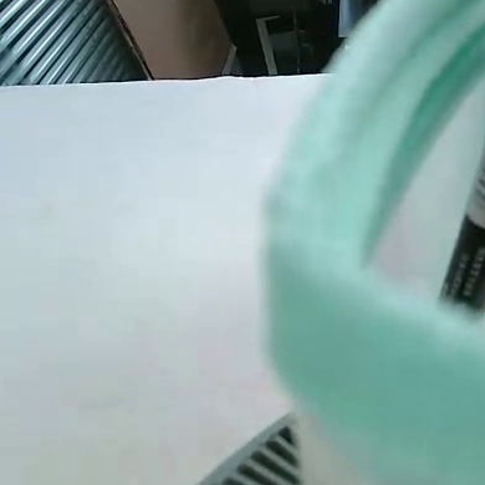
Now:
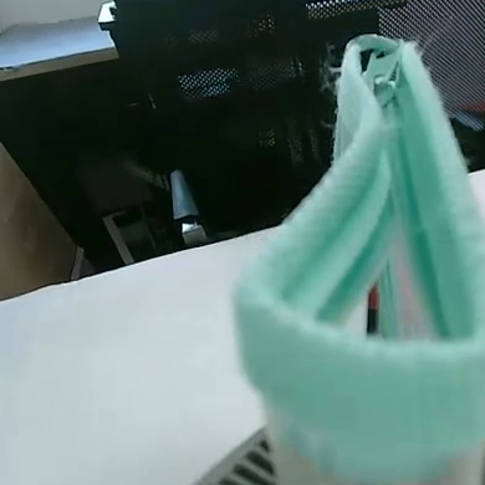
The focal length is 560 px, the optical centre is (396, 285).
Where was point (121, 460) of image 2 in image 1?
[263, 242]
